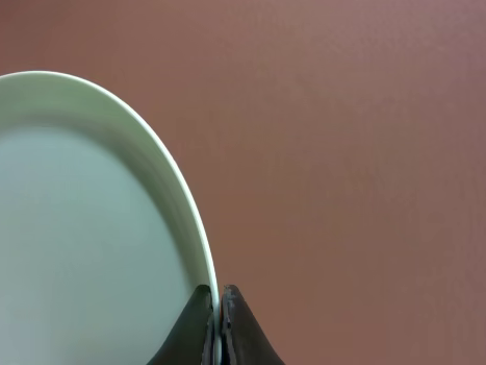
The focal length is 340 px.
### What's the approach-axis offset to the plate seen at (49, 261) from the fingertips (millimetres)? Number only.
24

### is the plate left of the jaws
yes

